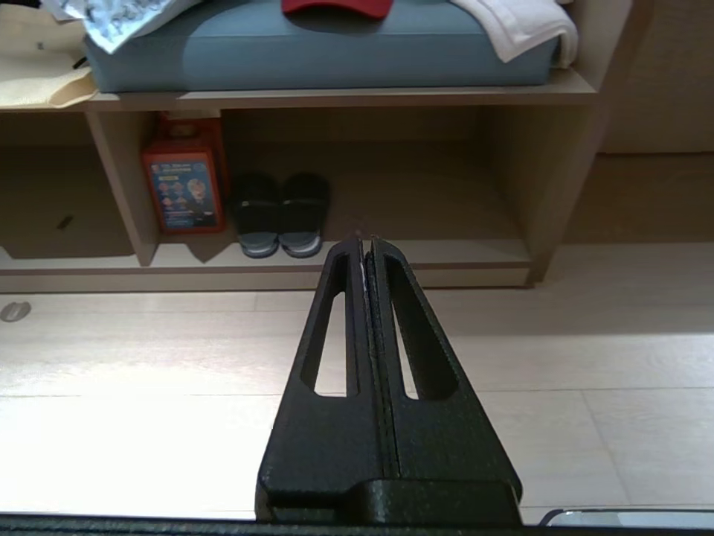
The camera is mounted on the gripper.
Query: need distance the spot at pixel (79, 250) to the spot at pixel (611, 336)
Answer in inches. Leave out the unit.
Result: 43
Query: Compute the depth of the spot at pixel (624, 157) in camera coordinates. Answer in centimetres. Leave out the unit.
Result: 143
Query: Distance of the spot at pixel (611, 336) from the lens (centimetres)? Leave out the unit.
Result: 97
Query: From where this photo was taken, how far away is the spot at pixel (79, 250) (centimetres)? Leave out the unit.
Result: 98
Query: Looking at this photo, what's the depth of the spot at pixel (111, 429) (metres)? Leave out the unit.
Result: 0.78
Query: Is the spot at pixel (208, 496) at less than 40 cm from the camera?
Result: No
